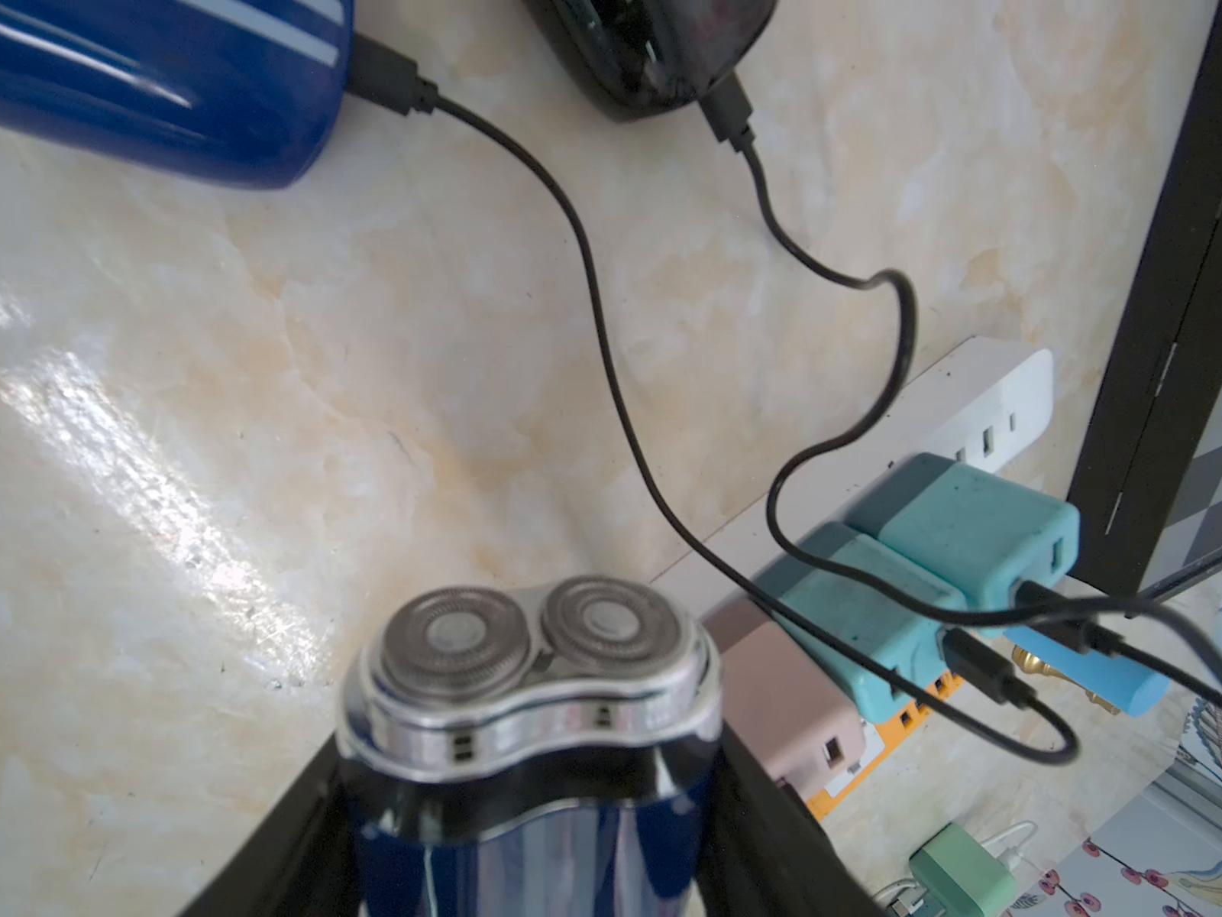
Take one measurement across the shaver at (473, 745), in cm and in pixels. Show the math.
Actual size ≈ 4.8 cm
Opposite edges: (338, 745), (719, 745)
Size in pixels = 719 - 338 = 381 px
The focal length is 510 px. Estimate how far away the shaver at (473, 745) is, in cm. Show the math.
Depth = focal length × actual size / size in pixels = 510 × 4.8 / 381 = 6.4 cm
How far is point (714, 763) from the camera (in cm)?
6.9
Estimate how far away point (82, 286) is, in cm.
11.1
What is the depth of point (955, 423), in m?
0.19
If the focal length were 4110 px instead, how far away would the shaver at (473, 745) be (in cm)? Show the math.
Depth = focal length × actual size / size in pixels = 4110 × 4.8 / 381 = 51.8 cm
